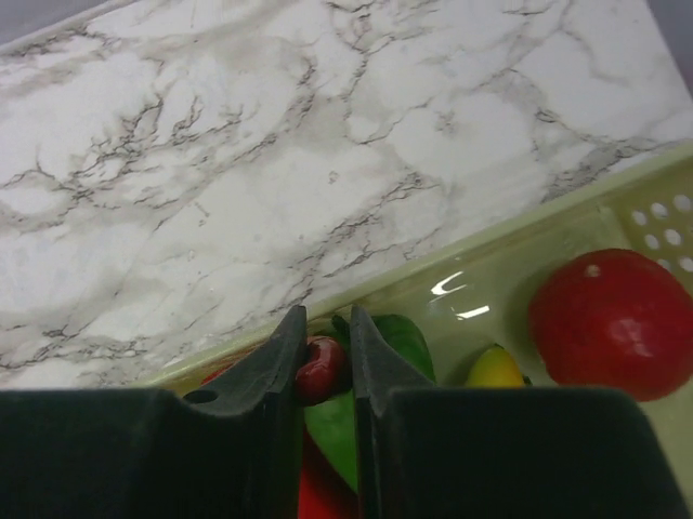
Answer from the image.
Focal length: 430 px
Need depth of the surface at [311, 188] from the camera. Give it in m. 0.269 metres
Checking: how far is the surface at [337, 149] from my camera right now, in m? 0.270 metres
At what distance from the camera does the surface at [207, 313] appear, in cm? 26.7 centimetres
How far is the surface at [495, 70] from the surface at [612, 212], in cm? 11.3 centimetres
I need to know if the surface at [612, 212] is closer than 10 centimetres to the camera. no
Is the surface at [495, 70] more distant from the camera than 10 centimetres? yes
